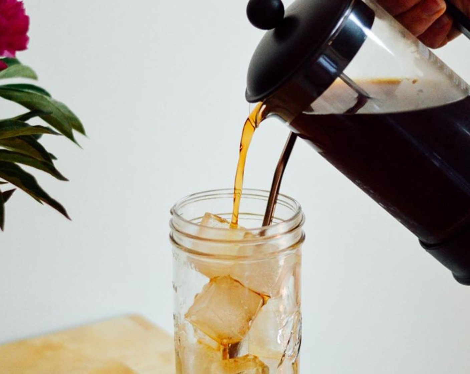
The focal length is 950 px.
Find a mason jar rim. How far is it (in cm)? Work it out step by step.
Location: (217, 231)
Opposite edges: (172, 217), (304, 217)
Apparent size = 304 - 172 = 132 px
True size ≈ 8.4 cm
Depth = focal length · true size / apparent size = 950 · 8.4 / 132 = 60.5 cm
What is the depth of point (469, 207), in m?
0.63
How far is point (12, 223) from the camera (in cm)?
85.5
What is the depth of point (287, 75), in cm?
56.8
